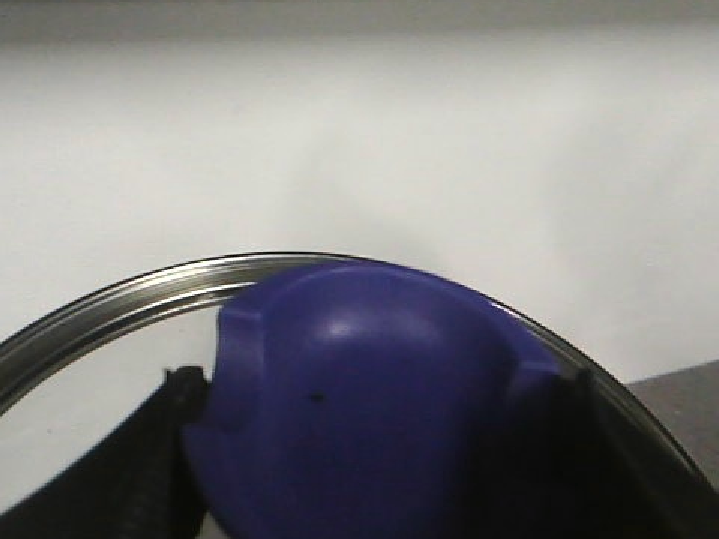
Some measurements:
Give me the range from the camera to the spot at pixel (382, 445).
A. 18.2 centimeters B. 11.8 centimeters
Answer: B
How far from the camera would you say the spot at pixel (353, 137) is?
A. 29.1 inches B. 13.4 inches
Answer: B
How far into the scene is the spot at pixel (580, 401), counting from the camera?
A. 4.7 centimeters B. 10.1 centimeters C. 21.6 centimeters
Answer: B
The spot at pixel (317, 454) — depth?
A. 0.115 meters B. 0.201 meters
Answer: A
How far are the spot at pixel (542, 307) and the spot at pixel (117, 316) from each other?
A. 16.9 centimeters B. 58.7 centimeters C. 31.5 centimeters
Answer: C
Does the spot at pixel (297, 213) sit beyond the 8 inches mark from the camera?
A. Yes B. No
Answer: A
